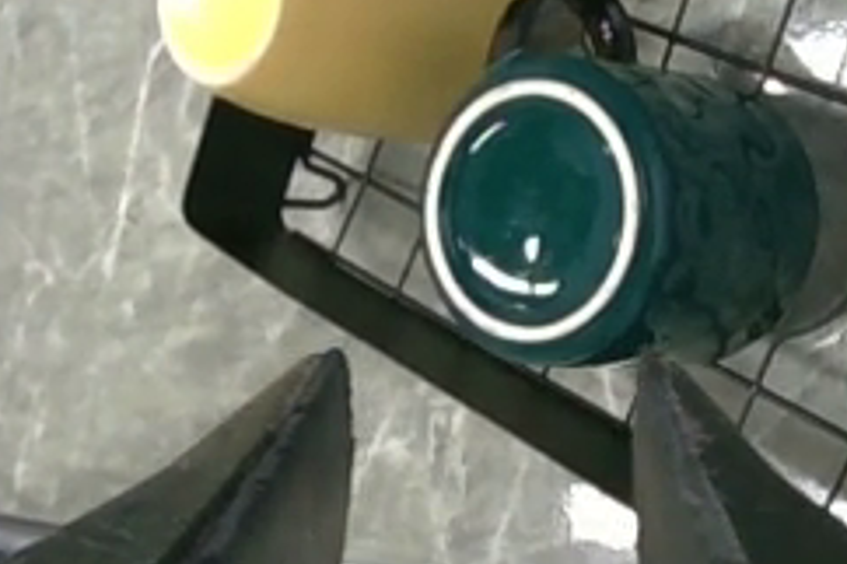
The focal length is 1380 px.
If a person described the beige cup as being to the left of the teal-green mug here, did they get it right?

yes

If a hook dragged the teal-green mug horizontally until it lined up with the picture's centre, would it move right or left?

left

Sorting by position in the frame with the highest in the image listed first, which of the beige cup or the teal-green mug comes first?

the beige cup

